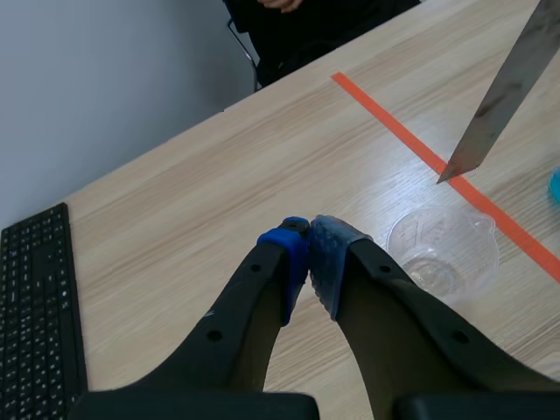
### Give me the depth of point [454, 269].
37.7 centimeters from the camera.

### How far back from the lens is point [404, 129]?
It's 50.1 centimeters away.

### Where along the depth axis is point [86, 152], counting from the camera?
The camera is 72.8 centimeters from point [86, 152].

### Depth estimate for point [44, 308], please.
Roughly 47.1 centimeters from the viewpoint.

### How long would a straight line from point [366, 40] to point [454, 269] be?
Best guess: 46.6 centimeters.

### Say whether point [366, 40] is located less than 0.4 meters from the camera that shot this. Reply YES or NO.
NO.

